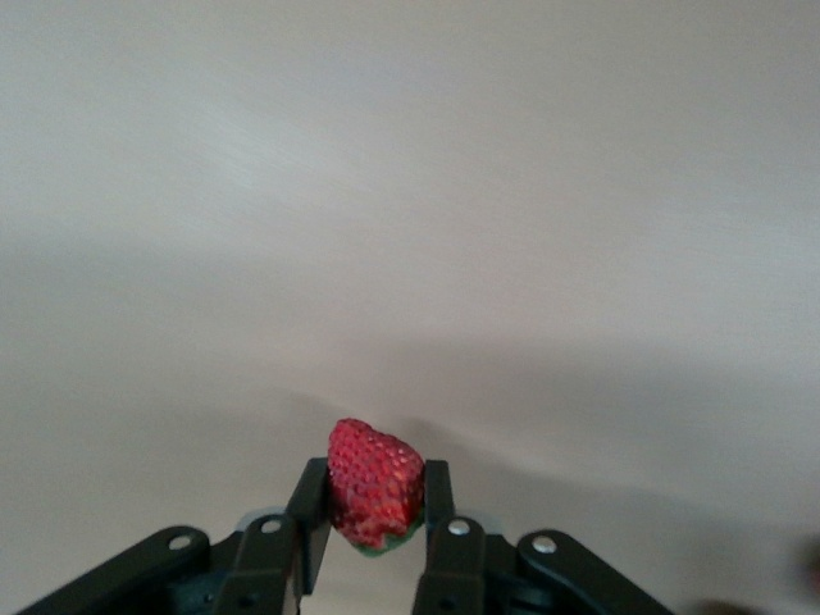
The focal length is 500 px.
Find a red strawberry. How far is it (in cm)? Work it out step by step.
Pixel: (377, 470)
Opposite edges: (376, 431), (376, 554)
Apparent size = 554 - 431 = 123 px
Real size ~ 3.4 cm
Distance = focal length * real size / apparent size = 500 * 3.4 / 123 = 13.8 cm
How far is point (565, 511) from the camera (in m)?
0.19
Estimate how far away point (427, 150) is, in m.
0.19
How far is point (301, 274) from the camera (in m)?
0.20
